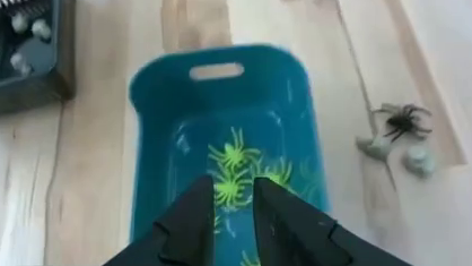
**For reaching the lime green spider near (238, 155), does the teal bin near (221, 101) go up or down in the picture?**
down

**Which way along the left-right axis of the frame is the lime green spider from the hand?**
right

